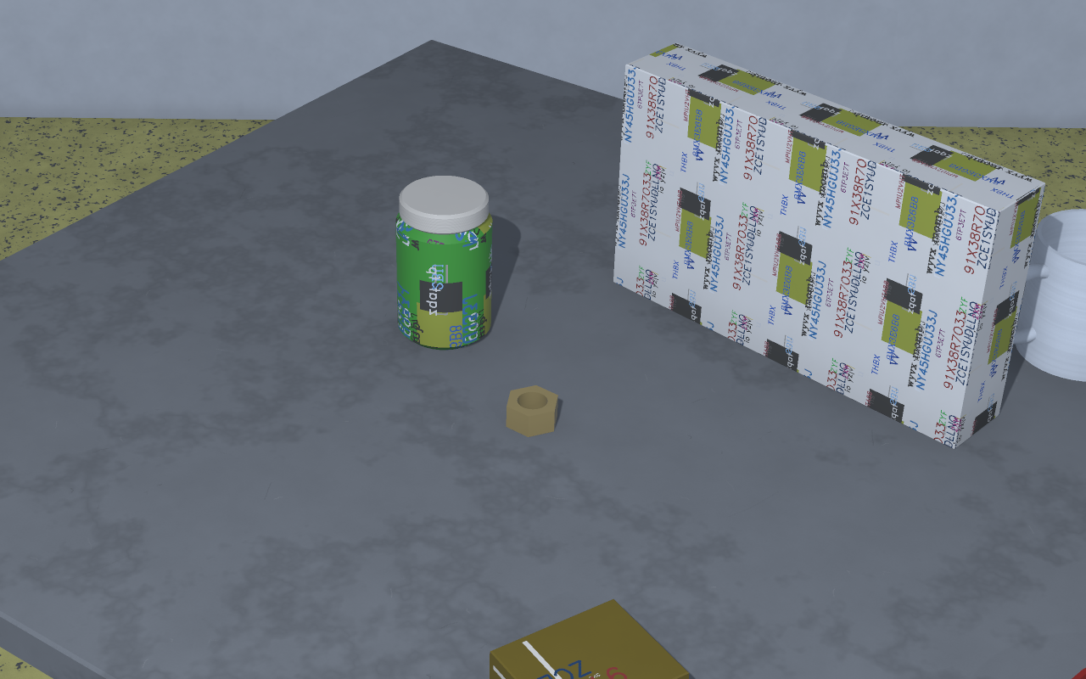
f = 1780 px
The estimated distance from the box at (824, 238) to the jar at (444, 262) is 0.26m.
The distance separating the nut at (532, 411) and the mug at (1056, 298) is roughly 0.37m.
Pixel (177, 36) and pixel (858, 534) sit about 2.31m from each other.
